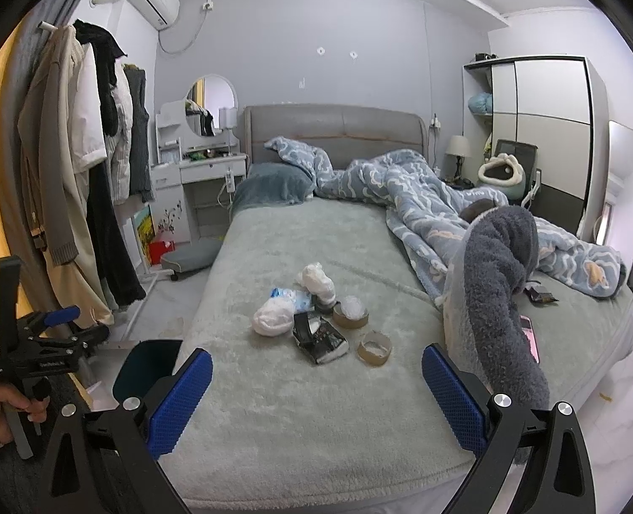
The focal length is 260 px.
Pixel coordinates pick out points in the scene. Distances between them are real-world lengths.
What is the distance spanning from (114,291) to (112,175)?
23.56 inches

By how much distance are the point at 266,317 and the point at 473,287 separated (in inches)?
10.51

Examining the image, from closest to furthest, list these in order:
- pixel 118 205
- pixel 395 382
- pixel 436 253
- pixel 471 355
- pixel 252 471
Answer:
pixel 252 471 → pixel 471 355 → pixel 395 382 → pixel 436 253 → pixel 118 205

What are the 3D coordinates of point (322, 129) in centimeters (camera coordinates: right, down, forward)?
(4.9, -99.8, 184.2)

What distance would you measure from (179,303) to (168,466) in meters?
1.195

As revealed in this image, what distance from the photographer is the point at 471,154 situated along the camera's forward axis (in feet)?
6.594

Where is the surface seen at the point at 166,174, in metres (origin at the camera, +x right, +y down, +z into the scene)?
(-1.069, -0.607, 1.566)

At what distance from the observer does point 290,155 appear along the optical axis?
4.843ft

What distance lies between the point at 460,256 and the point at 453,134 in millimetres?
2561

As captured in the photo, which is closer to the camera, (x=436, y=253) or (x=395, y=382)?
(x=395, y=382)

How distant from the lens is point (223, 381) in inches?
11.39

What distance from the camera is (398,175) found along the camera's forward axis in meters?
0.945

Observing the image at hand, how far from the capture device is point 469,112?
2079 millimetres

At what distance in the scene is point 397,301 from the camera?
45.7cm

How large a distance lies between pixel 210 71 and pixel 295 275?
2.059 meters

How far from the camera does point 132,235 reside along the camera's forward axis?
1321mm

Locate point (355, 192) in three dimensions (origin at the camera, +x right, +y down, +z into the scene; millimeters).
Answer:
(180, -304, 1178)

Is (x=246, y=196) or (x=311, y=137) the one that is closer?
(x=246, y=196)

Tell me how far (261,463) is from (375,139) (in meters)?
2.157

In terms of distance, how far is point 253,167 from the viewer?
161.1 cm

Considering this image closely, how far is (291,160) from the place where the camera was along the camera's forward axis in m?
1.457

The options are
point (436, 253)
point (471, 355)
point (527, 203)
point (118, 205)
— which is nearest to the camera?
point (471, 355)

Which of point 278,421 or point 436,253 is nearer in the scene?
point 278,421
